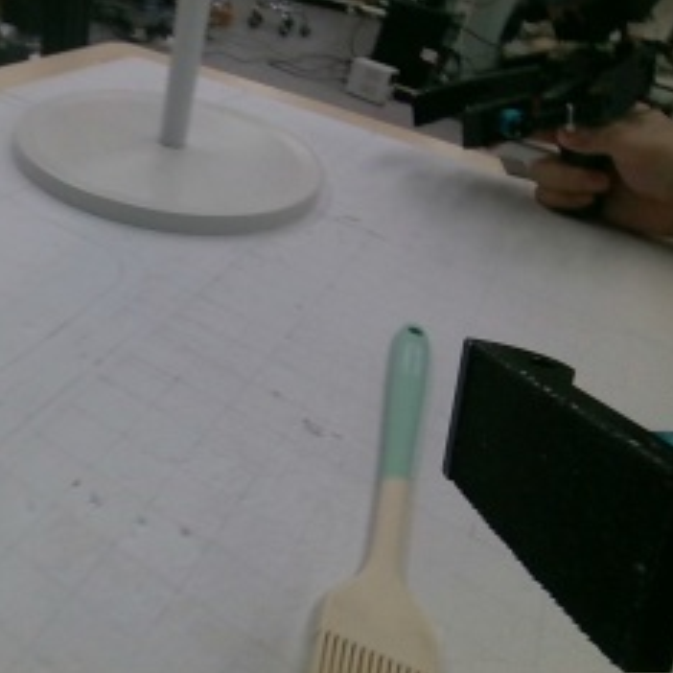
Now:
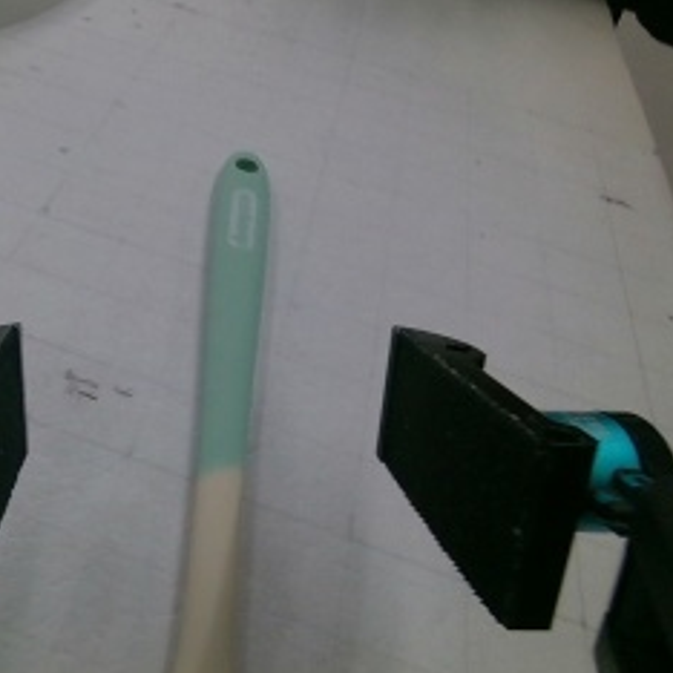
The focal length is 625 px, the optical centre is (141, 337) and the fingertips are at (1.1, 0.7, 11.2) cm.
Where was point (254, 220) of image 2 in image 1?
[419, 360]
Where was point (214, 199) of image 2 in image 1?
[392, 347]
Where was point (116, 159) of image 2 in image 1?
[330, 316]
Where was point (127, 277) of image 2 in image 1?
[338, 379]
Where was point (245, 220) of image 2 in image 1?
[414, 359]
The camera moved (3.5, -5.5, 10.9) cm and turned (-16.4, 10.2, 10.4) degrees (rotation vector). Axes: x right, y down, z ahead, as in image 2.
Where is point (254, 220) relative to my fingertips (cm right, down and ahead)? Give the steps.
Same point in image 1: (419, 360)
Lens distortion: small
With the camera's turn undone = (419, 360) rotated by (16.4, -10.2, -10.4) degrees = (286, 142)
Parallax in y = 142 − 220 = -78 px
Pixels from centre = 142 − 337 = -195 px
Depth = (focal length × move down − pixels from centre × move ahead) / parallax = (625 × (-5.5) − (-195) × 10.9) / (-78) = (-3437.5 − (-2125.5)) / (-78) = -1312 / (-78) = 16.8 cm
Right of the camera = (x − centre x) × depth / focal length = (254 − 141) × 16.8 / 625 = 3.0 cm
Down from the camera = (y − centre y) × depth / focal length = (220 − 337) × 16.8 / 625 = -3.1 cm
Offset = (right, down, depth) − fingertips = (3.0, -3.1, 16.8) − (1.1, 0.7, 11.2) = (1.9, -3.8, 5.6) cm
Between the fingers? no
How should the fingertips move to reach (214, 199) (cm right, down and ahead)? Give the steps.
Same point in image 1: (392, 347)
Lens distortion: small
With the camera's turn undone = (392, 347) rotated by (16.4, -10.2, -10.4) degrees = (260, 133)
Parallax in y = 133 − 199 = -66 px
Pixels from centre = 133 − 337 = -204 px
Depth = (focal length × move down − pixels from centre × move ahead) / parallax = (625 × (-5.5) − (-204) × 10.9) / (-66) = (-3437.5 − (-2223.6)) / (-66) = -1213.9 / (-66) = 18.4 cm
Right of the camera = (x − centre x) × depth / focal length = (214 − 141) × 18.4 / 625 = 2.1 cm
Down from the camera = (y − centre y) × depth / focal length = (199 − 337) × 18.4 / 625 = -4.1 cm
Offset = (right, down, depth) − fingertips = (2.1, -4.1, 18.4) − (1.1, 0.7, 11.2) = (1.0, -4.8, 7.2) cm
Between the fingers? no
